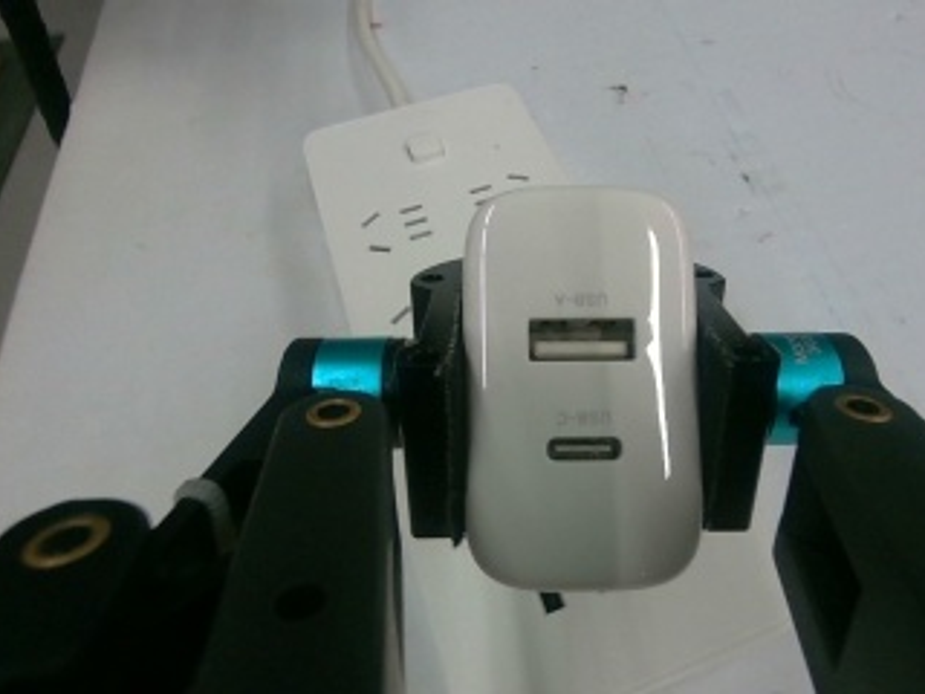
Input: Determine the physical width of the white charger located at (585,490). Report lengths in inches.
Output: Roughly 1.4 in.
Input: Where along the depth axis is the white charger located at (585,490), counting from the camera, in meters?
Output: I'd say 0.095 m.
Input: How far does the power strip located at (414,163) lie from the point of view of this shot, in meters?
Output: Maybe 0.225 m.
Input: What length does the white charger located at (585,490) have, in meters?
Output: I'd say 0.064 m.
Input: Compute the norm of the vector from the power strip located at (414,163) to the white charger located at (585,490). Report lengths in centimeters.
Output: About 16.4 cm apart.
